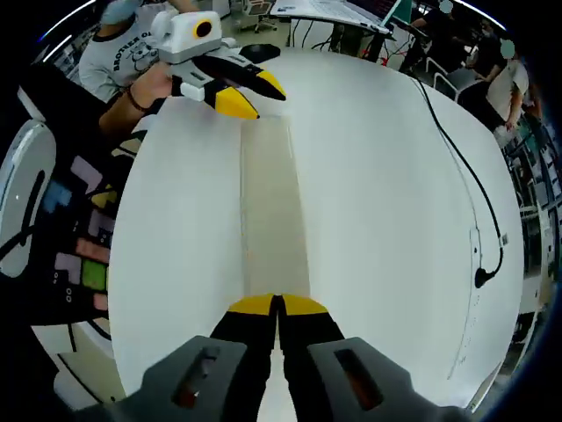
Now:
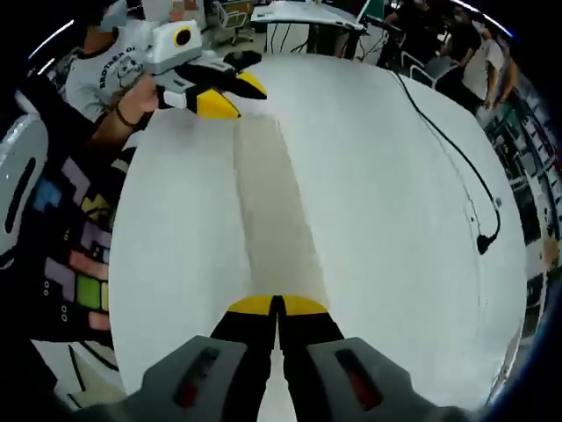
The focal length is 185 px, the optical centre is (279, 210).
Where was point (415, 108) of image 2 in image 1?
[435, 122]
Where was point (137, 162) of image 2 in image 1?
[145, 149]
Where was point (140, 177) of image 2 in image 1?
[148, 164]
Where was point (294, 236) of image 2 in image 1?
[290, 242]
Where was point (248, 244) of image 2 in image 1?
[245, 245]
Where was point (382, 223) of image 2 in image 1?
[380, 240]
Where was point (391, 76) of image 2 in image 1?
[413, 85]
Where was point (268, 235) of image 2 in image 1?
[264, 238]
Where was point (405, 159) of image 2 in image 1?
[415, 175]
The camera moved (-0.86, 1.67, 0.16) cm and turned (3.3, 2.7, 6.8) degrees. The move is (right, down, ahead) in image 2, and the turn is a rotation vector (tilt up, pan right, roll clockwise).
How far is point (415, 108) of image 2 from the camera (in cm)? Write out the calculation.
Same point in image 1: (435, 122)
Lens distortion: too large to triangulate
Depth by eye ≈ 29.6 cm
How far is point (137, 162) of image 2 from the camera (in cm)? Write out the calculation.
Same point in image 1: (145, 149)
Lens distortion: too large to triangulate
Depth by eye ≈ 21.9 cm
